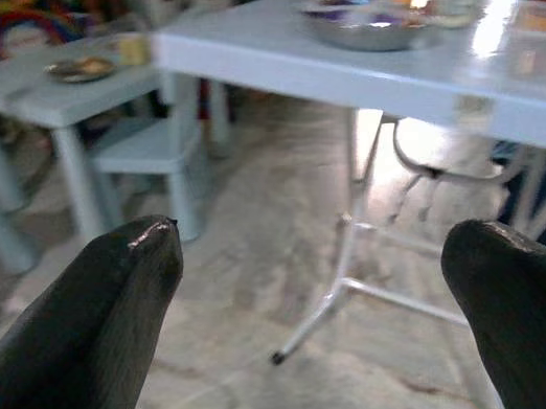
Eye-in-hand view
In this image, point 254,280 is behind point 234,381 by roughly 23.7cm.
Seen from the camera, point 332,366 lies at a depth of 94.6cm.
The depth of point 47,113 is 101.3cm.
